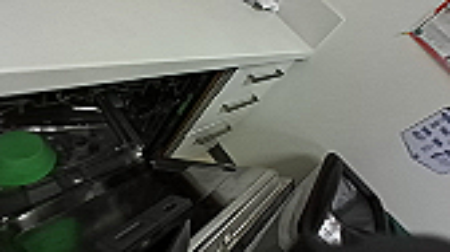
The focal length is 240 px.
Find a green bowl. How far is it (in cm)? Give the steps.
Position in the image: (22, 156)
Endpoints: (28, 132), (28, 183)
Size in pixels = 183 - 132 = 51 px
True size ≈ 17.6 cm
Distance = focal length · true size / size in pixels = 240 · 17.6 / 51 = 82.8 cm
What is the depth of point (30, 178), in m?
0.837
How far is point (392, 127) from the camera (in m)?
0.991
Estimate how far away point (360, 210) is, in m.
1.068
